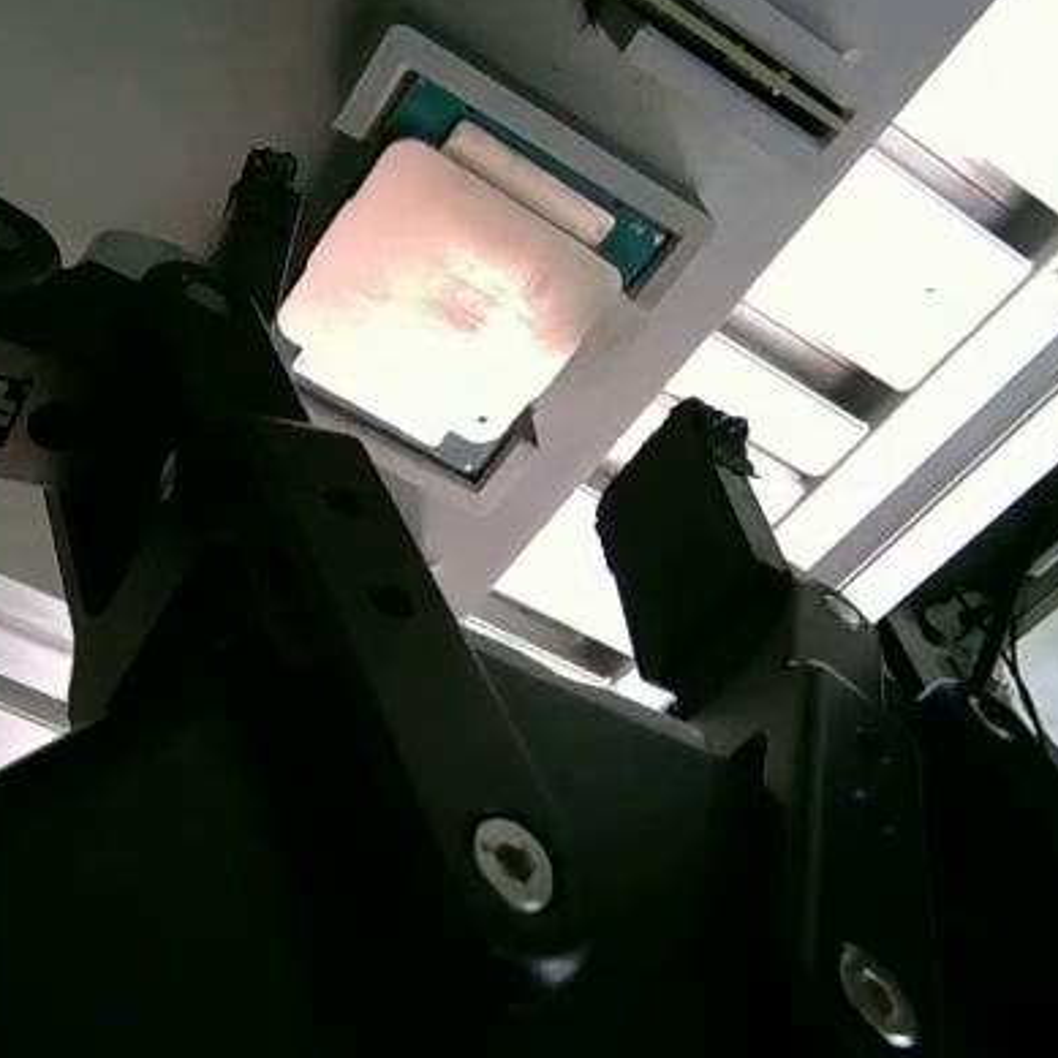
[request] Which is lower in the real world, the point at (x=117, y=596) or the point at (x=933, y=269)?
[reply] the point at (x=933, y=269)
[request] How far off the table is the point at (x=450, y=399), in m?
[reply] 0.019 m
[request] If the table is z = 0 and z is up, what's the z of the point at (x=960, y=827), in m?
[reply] 0.109 m
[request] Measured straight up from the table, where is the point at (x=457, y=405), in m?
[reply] 0.019 m
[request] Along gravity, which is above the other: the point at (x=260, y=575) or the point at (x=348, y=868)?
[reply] the point at (x=348, y=868)
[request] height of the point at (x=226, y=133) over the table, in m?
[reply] 0.000 m
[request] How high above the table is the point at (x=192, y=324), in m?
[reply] 0.073 m
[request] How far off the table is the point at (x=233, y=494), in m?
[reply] 0.096 m
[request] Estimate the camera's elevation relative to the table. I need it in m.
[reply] 0.166 m
